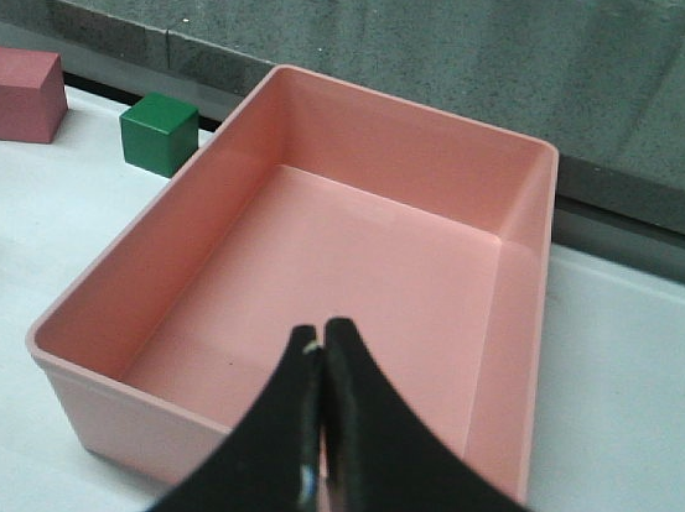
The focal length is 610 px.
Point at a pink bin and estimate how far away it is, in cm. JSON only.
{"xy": [338, 198], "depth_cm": 54.1}
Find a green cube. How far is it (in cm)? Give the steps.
Location: (159, 129)
Endpoints: (146, 168), (170, 98)
Apparent size = sqrt((170 - 146)**2 + (168 - 98)**2) = 74 px
True size ~ 6.5 cm
Distance from the camera = focal length * true size / apparent size = 610 * 6.5 / 74 = 53.6 cm
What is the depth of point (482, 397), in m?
0.390
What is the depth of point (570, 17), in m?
0.703
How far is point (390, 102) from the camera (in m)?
0.491
